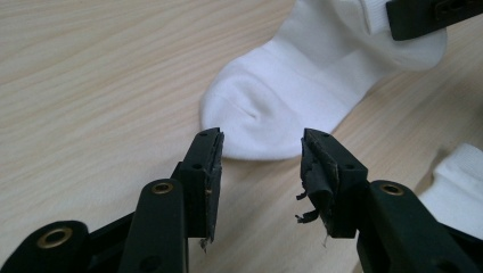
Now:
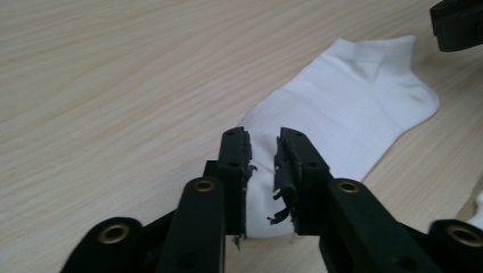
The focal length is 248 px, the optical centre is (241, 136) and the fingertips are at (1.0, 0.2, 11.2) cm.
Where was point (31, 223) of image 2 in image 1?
out of view
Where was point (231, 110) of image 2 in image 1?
[194, 86]
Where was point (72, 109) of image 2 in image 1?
[16, 80]
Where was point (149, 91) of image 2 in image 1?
[107, 64]
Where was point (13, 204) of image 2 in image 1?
out of view
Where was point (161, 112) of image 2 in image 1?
[118, 85]
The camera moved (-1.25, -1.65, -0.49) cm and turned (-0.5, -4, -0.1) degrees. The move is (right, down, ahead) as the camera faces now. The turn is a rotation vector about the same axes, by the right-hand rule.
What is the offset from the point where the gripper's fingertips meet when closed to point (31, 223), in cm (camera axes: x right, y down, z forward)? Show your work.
Same point in image 1: out of view, so can't triangulate
Estimated depth ≈ 11.6 cm
Right of the camera = (x − centre x) × depth ÷ focal length = (31 − 241) × 11.6 ÷ 248 = -9.8 cm
Down from the camera = (y − centre y) × depth ÷ focal length = (223 − 136) × 11.6 ÷ 248 = 4.1 cm
From the fingertips = (right, down, depth) − fingertips = (-9.8, 4.1, 11.6) − (1.0, 0.2, 11.2) = (-10.8, 3.9, 0.4) cm
Would closing now pinch that exact spot? no
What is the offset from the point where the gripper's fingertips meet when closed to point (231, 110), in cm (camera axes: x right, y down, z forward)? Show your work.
Same point in image 1: (194, 86)
Lens distortion: small
Without the rotation = (194, 86) rotated by (0.5, 4, 0.1) degrees = (212, 84)
Parallax in y = 84 − 110 = -26 px
Pixels from centre = 84 − 136 = -52 px
Depth = (focal length × move down − pixels from centre × move ahead) ÷ parallax = (248 × (-1.65) − (-52) × (-0.49)) ÷ (-26) = (-409.2 − 25.48) ÷ (-26) = -434.68 ÷ (-26) = 16.7 cm
Right of the camera = (x − centre x) × depth ÷ focal length = (231 − 241) × 16.7 ÷ 248 = -0.7 cm
Down from the camera = (y − centre y) × depth ÷ focal length = (110 − 136) × 16.7 ÷ 248 = -1.8 cm
From the fingertips = (right, down, depth) − fingertips = (-0.7, -1.8, 16.7) − (1.0, 0.2, 11.2) = (-1.7, -2.0, 5.5) cm
Would closing now pinch that exact spot? no
